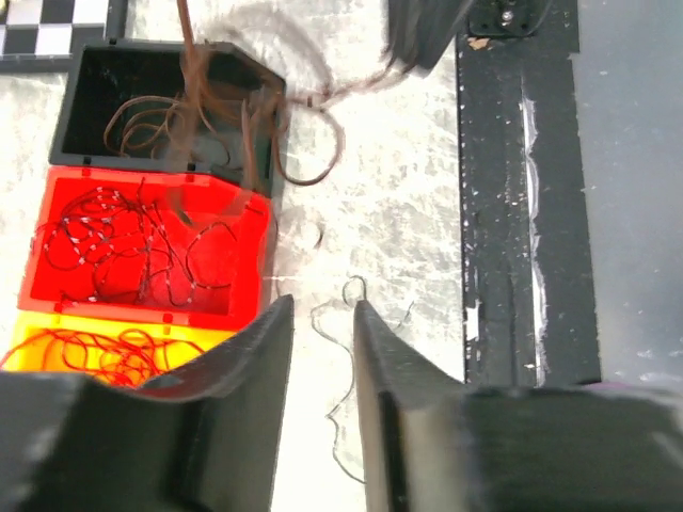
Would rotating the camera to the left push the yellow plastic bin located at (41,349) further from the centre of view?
no

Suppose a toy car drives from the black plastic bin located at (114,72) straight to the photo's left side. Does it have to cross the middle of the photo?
no

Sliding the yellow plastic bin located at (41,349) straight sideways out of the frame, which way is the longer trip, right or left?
right

